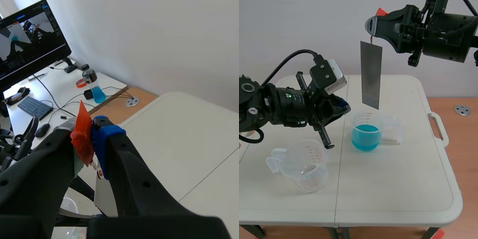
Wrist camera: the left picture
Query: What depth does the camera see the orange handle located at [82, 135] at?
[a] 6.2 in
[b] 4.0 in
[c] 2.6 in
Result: [b]
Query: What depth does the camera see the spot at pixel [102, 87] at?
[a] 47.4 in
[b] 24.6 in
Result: [a]
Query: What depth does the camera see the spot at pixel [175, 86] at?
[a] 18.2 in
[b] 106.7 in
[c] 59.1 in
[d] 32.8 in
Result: [d]
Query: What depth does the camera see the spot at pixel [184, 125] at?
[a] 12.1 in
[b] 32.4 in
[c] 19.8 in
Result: [c]
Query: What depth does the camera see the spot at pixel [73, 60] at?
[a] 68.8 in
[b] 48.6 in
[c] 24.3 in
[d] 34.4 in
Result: [a]
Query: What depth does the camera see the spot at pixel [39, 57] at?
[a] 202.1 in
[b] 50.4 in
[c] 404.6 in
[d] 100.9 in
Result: [b]
